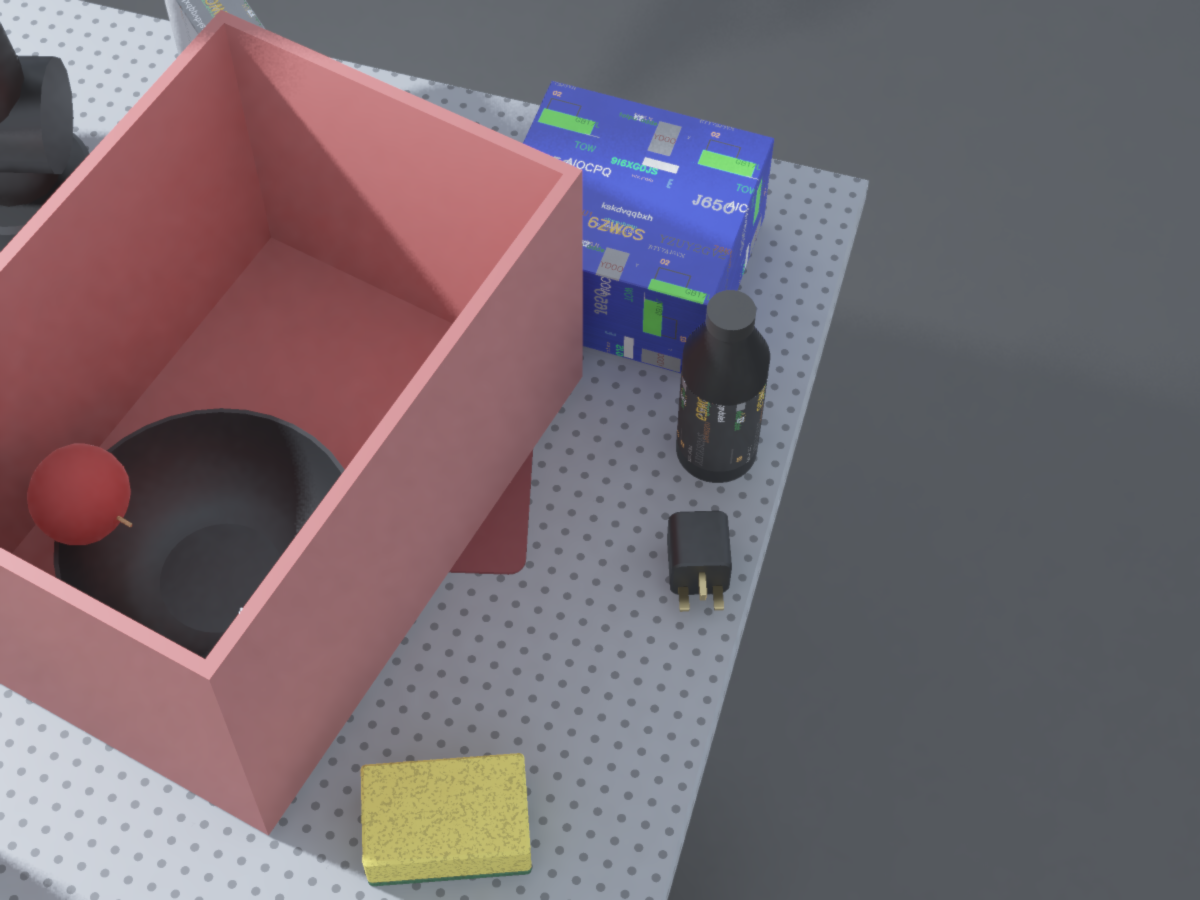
The charger seen at (699,556) is how far from the camera (m)? A rough figure will do. Answer in JSON. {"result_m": 1.2}
Guess how far the bottle seen at (722,391) is from the lens. (Unit: m) A rough figure will do. Answer in JSON. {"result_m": 1.2}
I'd like the distance from the camera to the surface at (463,873). (Unit: m) A rough figure will do. Answer in JSON. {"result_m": 1.2}
Depth estimate for the box seen at (654,215), please. (Unit: m) A rough figure will do. Answer in JSON. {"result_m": 1.3}
What distance separates the surface at (121,36) from the camera (m)? A rough figure will do. Answer in JSON. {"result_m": 1.5}
distance from camera to the surface at (134,596) (m)? A rough figure will do. Answer in JSON. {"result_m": 1.3}
